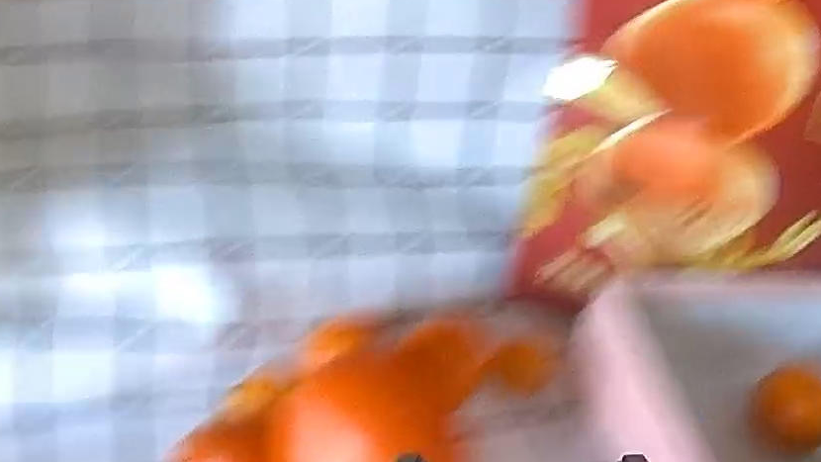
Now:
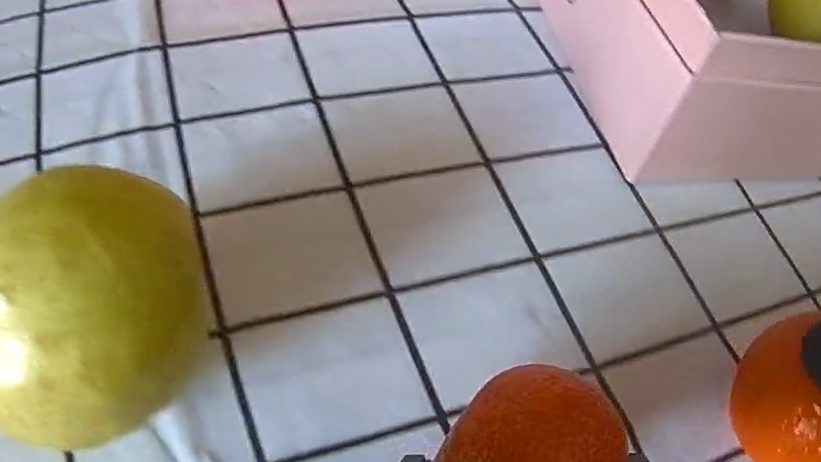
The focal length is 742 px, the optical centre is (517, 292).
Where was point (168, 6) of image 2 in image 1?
out of view
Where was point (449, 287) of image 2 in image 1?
out of view
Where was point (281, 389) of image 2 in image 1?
out of view
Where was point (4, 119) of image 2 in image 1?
out of view
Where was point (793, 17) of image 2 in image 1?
out of view
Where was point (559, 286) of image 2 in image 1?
out of view
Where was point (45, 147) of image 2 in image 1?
out of view
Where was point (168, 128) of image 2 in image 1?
out of view
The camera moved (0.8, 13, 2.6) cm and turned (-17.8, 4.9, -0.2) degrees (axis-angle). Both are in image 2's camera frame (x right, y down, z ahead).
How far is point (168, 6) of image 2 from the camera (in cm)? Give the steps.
Same point in image 1: out of view, so can't triangulate
Depth by eye ≈ 24.3 cm
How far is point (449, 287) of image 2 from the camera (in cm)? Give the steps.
Same point in image 1: out of view, so can't triangulate
Depth by eye ≈ 21.0 cm
